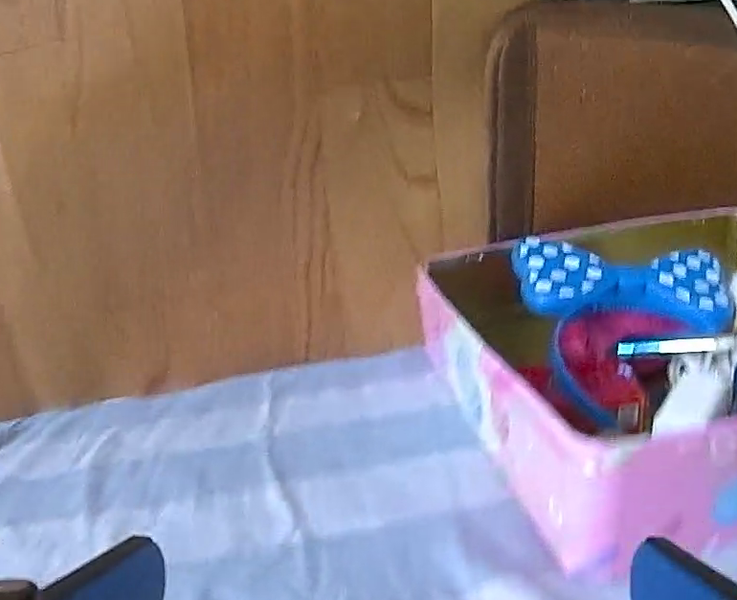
The depth at the spot at (413, 551) is 32.0 cm.
The camera is separated from the spot at (200, 516) by 36.4 cm.
Of the spot at (317, 569) and the spot at (124, 558), the shallower in depth is the spot at (124, 558).
The segment joining the spot at (401, 37) and the spot at (317, 569) has a length of 35.4 cm.
